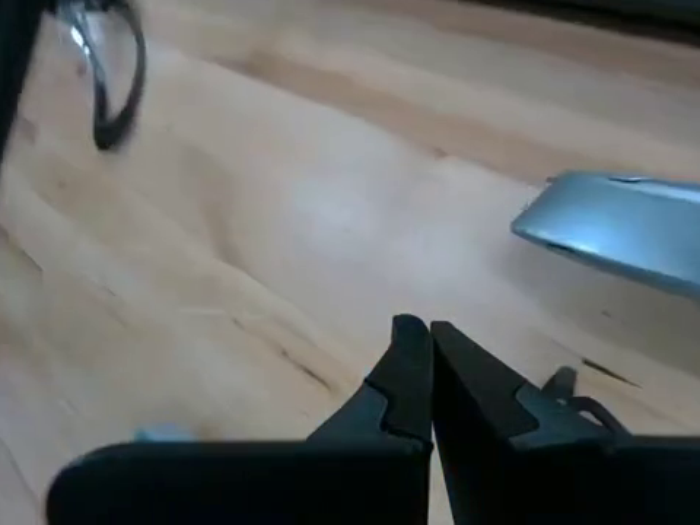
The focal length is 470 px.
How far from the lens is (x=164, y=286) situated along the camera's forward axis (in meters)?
0.267

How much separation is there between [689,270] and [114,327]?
11.36 inches

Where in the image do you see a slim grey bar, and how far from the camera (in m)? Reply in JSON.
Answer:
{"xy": [693, 255], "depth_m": 0.112}

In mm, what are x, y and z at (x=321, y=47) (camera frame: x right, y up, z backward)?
(-12, 95, -213)

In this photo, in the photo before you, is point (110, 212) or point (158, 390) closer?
point (158, 390)

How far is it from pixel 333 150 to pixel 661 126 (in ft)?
0.402

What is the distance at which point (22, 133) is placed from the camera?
380 millimetres

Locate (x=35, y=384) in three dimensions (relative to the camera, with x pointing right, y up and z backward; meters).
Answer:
(-0.214, -0.084, -0.342)

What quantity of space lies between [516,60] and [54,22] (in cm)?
35.5

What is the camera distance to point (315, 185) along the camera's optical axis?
8.24 inches

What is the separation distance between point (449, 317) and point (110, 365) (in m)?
0.219

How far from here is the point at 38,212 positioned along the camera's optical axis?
358 millimetres

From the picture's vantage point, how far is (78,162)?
0.330 meters

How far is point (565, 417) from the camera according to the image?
6.2 centimetres

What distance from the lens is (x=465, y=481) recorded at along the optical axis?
7.3cm

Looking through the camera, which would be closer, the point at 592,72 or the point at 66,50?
the point at 592,72

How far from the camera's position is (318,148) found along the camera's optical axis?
0.210 meters

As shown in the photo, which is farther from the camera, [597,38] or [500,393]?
[597,38]
